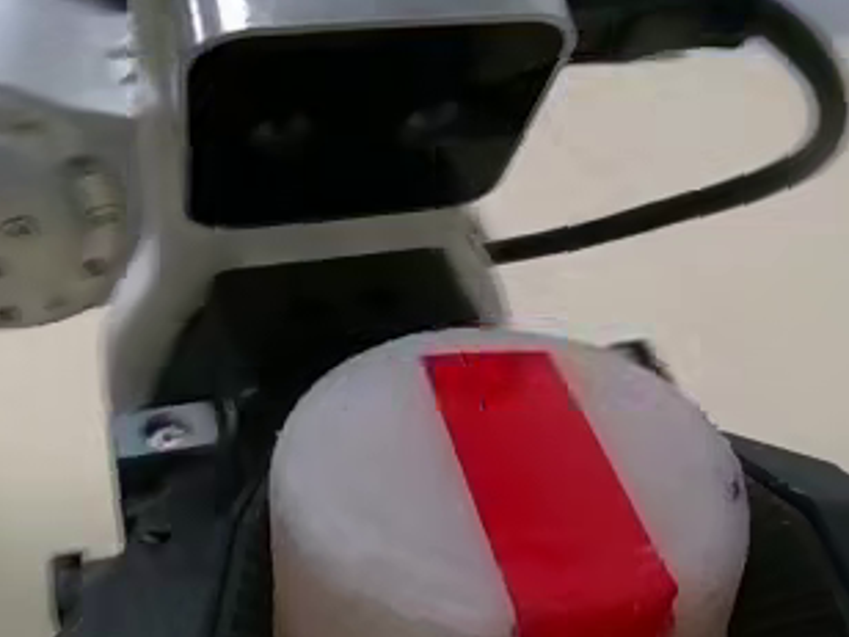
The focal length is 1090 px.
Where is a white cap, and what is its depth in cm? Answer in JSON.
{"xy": [511, 517], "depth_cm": 8.1}
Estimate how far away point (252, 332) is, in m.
0.142
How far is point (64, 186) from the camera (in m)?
0.195
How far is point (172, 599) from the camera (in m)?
0.073
